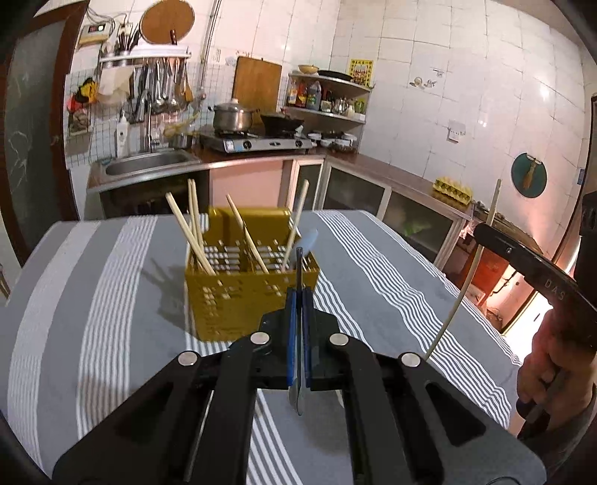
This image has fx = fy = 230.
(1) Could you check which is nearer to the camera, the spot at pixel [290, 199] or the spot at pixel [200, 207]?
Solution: spot at pixel [200, 207]
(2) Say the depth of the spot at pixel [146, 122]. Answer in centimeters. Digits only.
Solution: 103.0
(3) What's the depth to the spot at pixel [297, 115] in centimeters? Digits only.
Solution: 191.1
